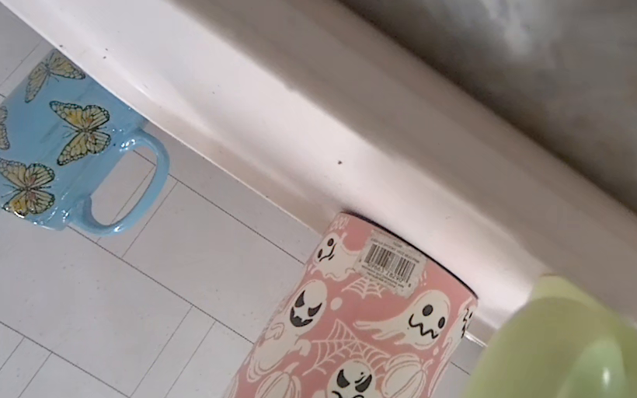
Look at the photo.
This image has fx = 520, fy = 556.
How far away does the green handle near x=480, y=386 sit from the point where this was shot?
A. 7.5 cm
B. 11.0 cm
A
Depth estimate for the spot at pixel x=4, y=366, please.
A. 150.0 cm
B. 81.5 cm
B
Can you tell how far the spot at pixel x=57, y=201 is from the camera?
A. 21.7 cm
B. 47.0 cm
B
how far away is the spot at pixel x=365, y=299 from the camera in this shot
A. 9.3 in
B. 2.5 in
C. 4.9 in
A
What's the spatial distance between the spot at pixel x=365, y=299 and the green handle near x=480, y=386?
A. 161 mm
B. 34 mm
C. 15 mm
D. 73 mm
A
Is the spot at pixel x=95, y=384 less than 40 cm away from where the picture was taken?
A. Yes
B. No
B
